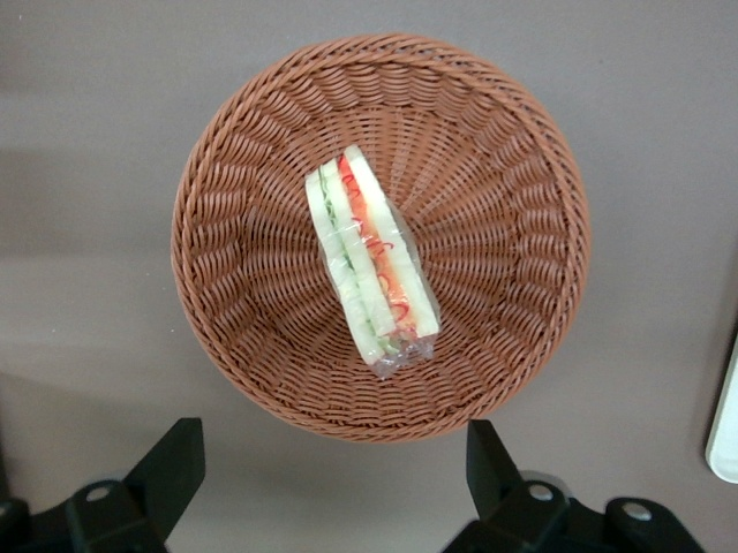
1. How wide is the basket located at x=232, y=220 from the gripper's point of view in metres? A rough figure will do.
0.29 m
2. Which of the wrapped sandwich located at x=370, y=271 and the basket located at x=232, y=220 is at the greater distance from the camera?
the basket
3. What is the Euclidean distance between the basket located at x=232, y=220 and the wrapped sandwich located at x=370, y=271 in metres? A rough figure will do.
0.14 m
